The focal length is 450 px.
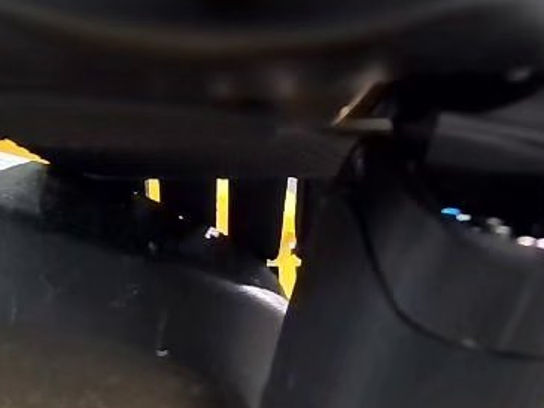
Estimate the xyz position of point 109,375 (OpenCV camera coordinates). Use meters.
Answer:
(-0.030, 0.032, 0.078)

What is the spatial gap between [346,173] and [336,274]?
0.050 feet

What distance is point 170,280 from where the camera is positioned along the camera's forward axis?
8.4 cm

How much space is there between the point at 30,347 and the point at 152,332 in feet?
0.071

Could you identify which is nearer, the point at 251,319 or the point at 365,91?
the point at 365,91

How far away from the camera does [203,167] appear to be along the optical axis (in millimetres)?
81

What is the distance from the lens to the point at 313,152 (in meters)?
0.076

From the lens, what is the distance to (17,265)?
0.245 ft

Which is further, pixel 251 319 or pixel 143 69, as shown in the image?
pixel 251 319

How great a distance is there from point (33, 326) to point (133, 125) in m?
0.042

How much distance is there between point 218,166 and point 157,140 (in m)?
0.017

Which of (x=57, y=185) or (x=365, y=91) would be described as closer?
(x=365, y=91)

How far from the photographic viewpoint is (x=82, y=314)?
0.251 ft

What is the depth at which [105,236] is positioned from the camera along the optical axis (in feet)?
0.270

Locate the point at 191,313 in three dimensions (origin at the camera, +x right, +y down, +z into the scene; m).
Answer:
(-0.016, 0.021, 0.084)

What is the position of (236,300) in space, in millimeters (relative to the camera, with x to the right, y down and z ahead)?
(-7, 19, 88)

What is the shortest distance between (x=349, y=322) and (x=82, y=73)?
0.154ft

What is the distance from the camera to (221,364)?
8.4 cm

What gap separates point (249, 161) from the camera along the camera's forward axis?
0.249ft

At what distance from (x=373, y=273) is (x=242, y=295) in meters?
0.035

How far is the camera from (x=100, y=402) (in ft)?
0.258
